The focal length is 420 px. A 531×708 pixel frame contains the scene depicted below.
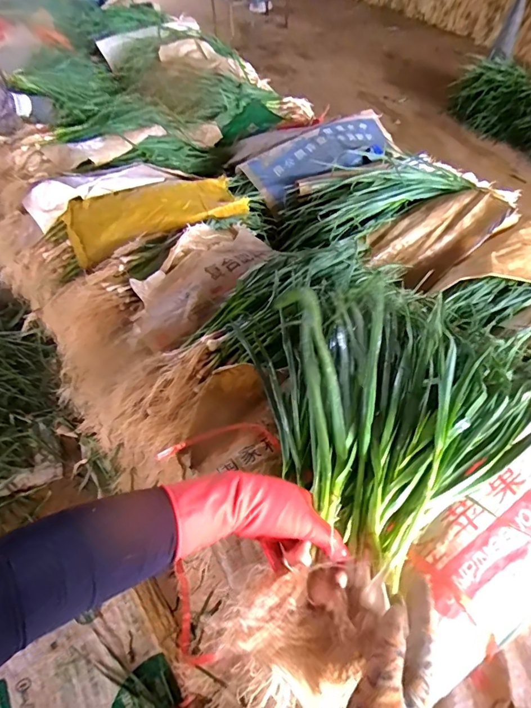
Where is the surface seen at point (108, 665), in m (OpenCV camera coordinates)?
(-0.416, 0.826, 1.105)

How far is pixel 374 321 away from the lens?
1.886 feet

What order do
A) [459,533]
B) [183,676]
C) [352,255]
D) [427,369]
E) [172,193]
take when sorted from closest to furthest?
[459,533] → [427,369] → [183,676] → [352,255] → [172,193]

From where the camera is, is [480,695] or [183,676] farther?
[183,676]

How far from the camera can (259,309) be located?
2.829ft

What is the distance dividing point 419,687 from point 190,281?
34.19 inches

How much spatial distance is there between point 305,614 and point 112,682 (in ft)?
3.472

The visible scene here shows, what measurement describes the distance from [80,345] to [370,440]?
937mm

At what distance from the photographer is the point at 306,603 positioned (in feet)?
1.200

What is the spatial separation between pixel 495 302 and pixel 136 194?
40.87 inches

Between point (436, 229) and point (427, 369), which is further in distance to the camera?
point (436, 229)

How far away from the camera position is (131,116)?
1.571 meters

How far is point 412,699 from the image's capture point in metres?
0.303

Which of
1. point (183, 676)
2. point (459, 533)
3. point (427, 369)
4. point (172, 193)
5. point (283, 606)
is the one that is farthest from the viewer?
point (172, 193)

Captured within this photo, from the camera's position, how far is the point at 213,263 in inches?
41.16

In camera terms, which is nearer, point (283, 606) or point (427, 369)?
point (283, 606)

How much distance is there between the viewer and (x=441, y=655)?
17.72 inches

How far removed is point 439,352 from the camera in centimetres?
57.2

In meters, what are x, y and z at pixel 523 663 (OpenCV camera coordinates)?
(0.333, 0.398, 0.536)

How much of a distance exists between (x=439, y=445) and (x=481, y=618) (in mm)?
202

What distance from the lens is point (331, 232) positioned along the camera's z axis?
4.000 feet

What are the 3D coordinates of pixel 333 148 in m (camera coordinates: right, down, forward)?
(0.230, -0.699, 1.415)

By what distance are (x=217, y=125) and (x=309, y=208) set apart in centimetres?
82.9
